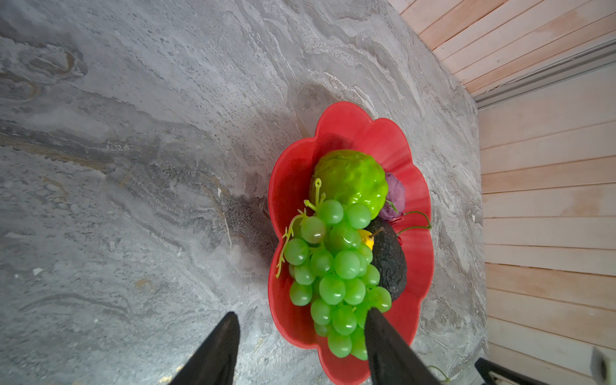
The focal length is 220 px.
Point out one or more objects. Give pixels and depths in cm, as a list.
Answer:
- grapes (333, 266): 15.6 cm

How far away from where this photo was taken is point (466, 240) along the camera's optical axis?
0.496m

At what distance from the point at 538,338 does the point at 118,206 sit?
85.6cm

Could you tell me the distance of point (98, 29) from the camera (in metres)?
0.148

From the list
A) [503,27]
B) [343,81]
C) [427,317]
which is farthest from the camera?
[503,27]

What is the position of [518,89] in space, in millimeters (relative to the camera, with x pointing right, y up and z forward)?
(581, 274, 580)

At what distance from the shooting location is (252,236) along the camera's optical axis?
0.200 metres

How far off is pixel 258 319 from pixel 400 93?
1.261 ft

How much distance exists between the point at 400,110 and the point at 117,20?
370 mm

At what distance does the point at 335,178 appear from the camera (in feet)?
0.642

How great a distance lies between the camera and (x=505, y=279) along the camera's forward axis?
0.581 metres

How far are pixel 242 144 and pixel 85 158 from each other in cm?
10.7

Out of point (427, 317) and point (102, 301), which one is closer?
point (102, 301)

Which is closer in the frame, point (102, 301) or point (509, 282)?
point (102, 301)

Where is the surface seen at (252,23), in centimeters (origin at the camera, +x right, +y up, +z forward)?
(-5.0, 16.4, 21.7)

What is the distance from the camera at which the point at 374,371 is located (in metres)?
0.082

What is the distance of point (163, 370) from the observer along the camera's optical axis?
0.154m

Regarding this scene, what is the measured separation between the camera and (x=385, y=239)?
9.24 inches
